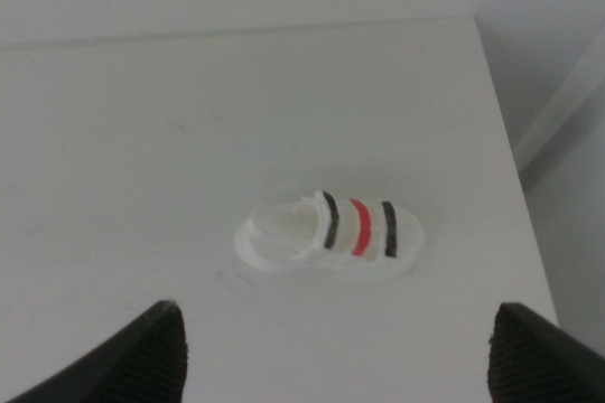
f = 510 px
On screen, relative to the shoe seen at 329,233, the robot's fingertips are lower.
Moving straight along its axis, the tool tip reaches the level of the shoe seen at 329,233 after 21 cm.
